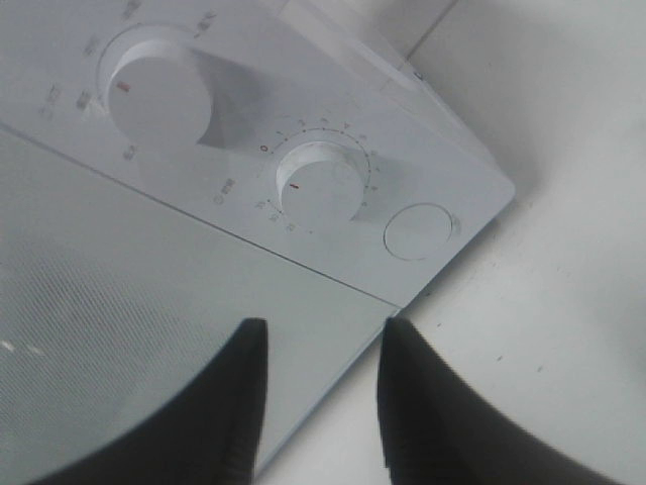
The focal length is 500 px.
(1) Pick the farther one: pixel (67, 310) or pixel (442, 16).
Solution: pixel (442, 16)
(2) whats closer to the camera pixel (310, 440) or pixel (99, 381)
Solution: pixel (99, 381)
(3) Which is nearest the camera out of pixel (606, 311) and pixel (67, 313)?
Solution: pixel (606, 311)
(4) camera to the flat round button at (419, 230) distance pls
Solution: approximately 23.9cm
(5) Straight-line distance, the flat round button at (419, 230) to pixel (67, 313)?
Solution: approximately 17.2cm
